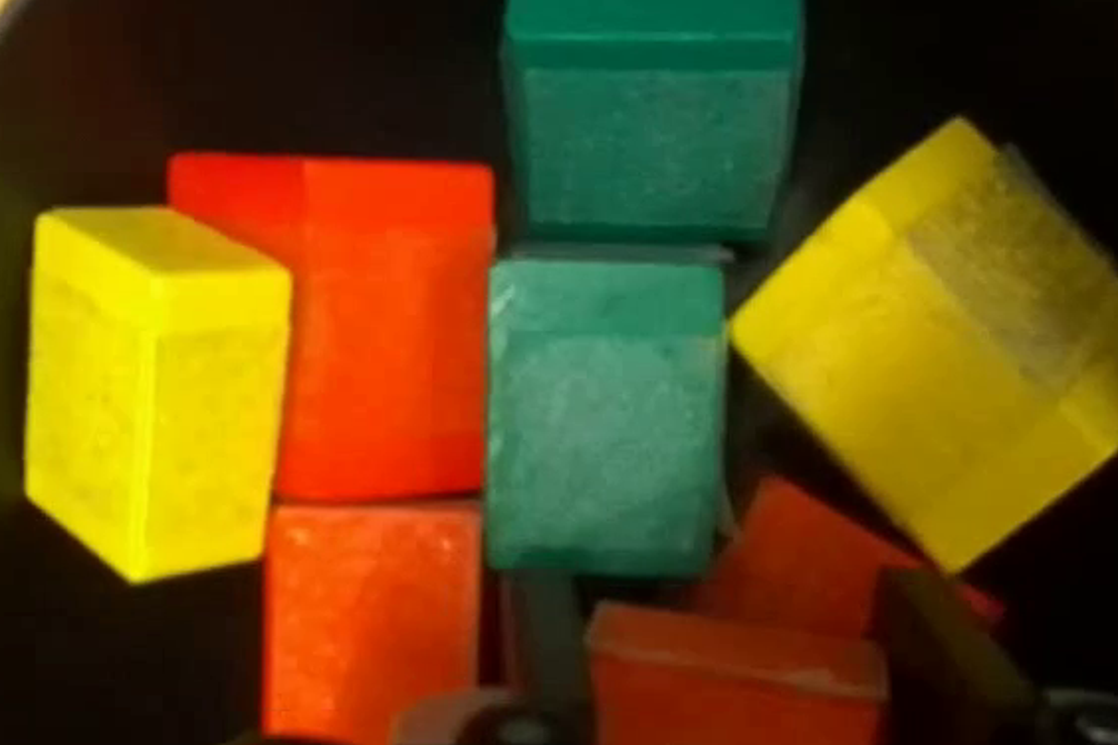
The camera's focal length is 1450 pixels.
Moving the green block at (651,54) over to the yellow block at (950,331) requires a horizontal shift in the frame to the right.
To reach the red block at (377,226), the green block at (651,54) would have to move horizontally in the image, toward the left.
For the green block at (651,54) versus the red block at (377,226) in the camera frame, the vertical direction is up.
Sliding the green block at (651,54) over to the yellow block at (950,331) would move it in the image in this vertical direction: down.
